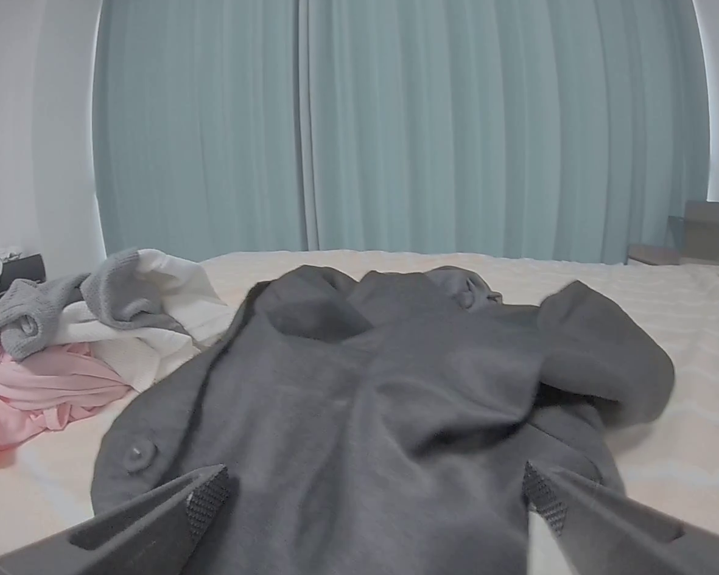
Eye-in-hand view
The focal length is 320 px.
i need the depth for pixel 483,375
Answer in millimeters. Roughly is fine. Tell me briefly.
109 mm.

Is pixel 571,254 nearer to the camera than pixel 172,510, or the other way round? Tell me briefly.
Pixel 172,510 is nearer the lens.

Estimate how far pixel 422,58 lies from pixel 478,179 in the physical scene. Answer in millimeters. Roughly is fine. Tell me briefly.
Straight line: 532 mm.

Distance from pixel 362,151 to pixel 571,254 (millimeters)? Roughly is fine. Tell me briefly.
Estimated: 945 mm.

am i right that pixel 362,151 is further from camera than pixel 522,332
Yep

